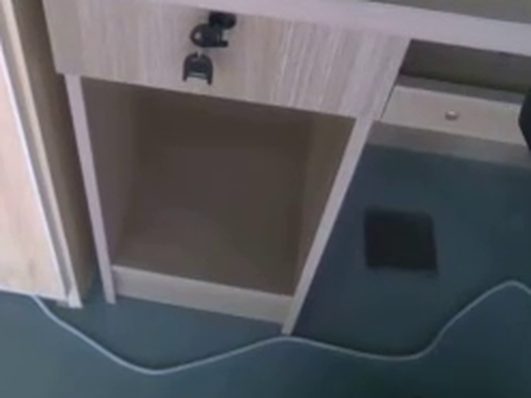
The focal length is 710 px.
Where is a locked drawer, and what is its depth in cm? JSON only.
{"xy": [267, 61], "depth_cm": 59.6}
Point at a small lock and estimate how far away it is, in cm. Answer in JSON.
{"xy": [201, 69], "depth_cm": 58.6}
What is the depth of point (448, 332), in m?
1.113
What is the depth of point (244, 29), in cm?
56.5
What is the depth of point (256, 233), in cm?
105.5
